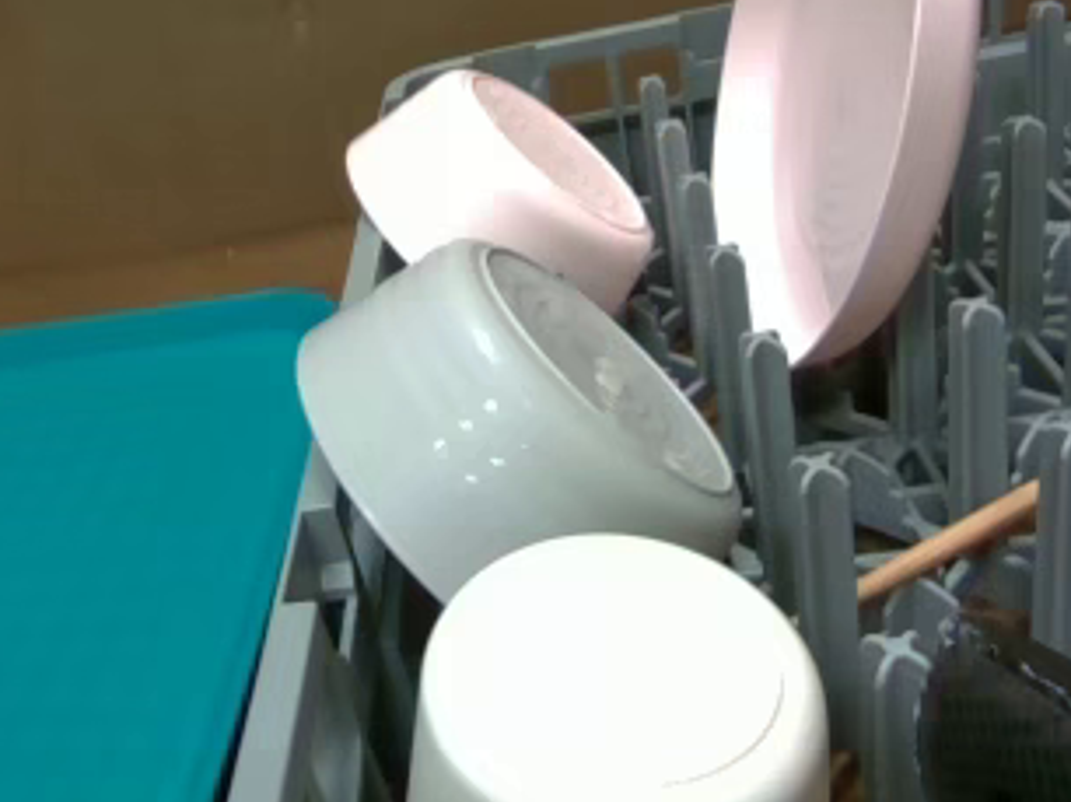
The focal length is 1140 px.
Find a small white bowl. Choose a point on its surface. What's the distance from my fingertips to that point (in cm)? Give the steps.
Where the fingertips would meet: pixel (369, 671), depth ≈ 9.5 cm
Small white bowl: pixel (477, 169), depth ≈ 37.8 cm
Forward = object depth − fingertip depth = 37.8 − 9.5 = 28.3 cm
Right of the fingertips ≈ 3.5 cm
Down from the fingertips ≈ -6.3 cm
Straight-line distance = √(forward² + right² + down²) = √(28.3² + 3.5² + (-6.3)²) = 29.2 cm
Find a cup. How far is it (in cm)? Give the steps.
Location: (617, 733)
Opposite edges: (418, 712), (824, 712)
Size in the image = 824 − 418 = 406 px
Physical size ≈ 5.4 cm
Distance from the camera = focal length × physical size ÷ size in the image = 1140 × 5.4 ÷ 406 = 15.2 cm
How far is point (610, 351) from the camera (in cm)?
28.5
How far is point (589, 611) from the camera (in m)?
0.167
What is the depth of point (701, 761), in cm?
14.2
